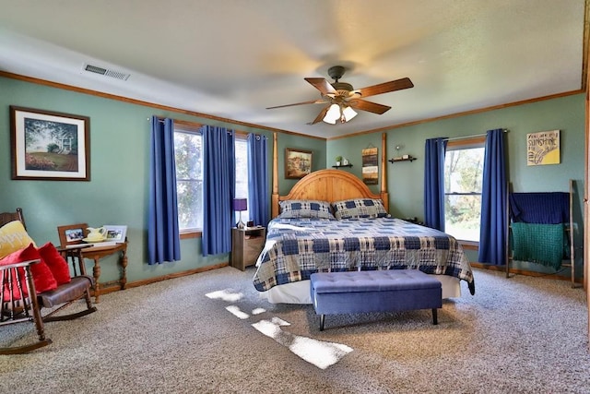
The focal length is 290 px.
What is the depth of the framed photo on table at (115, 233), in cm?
341.6
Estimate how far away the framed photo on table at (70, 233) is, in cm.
317.6
